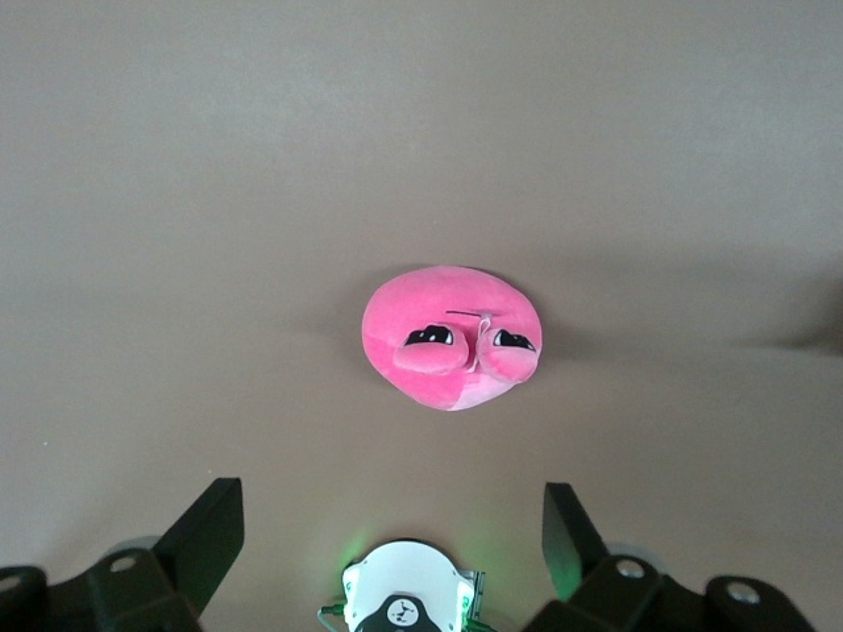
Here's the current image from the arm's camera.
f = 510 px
<question>Quick one: lateral offset from the jaws to the pink toy in centimetres?</question>
<answer>Right 3 centimeters</answer>
<question>How far vertically does the pink toy sit from the gripper's forward line, in the gripper's own frame in centimetres?</question>
<answer>Up 3 centimeters</answer>
<question>Estimate how much forward motion is left before the fingertips come level with the pink toy. (Unit: centimetres)</question>
<answer>27 centimeters</answer>
